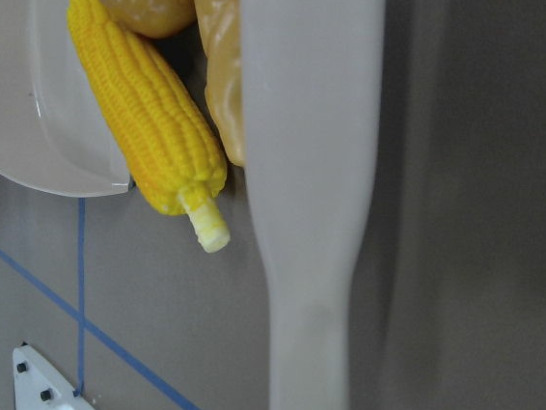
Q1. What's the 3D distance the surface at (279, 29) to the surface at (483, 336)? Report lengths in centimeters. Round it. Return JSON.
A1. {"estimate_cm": 14}

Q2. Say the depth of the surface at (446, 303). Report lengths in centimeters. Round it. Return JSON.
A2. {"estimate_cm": 18}

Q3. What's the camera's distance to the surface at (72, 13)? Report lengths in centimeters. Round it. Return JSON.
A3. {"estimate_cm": 27}

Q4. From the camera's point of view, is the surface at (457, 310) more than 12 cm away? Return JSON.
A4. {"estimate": true}

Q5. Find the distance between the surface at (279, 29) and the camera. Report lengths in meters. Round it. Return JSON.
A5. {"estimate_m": 0.12}

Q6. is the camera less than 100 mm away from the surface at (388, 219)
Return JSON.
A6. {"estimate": false}

